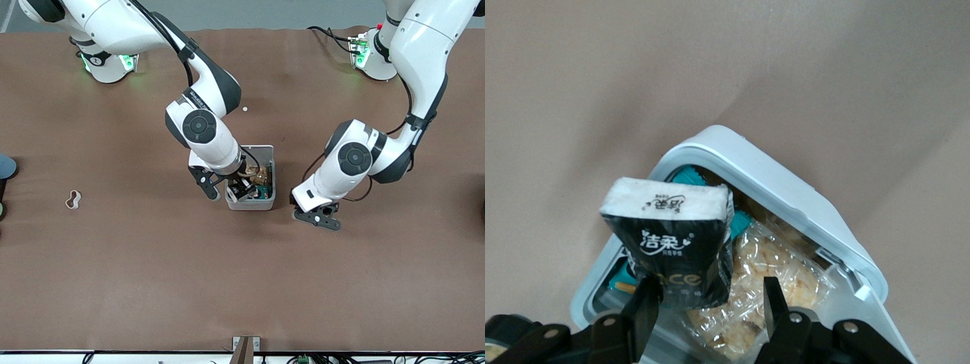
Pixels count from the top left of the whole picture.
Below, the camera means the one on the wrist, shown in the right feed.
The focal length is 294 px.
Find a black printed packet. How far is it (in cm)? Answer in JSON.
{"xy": [671, 228], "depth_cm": 11.6}
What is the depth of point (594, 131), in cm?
26.6
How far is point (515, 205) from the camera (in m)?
0.297
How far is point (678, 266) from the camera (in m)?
0.133
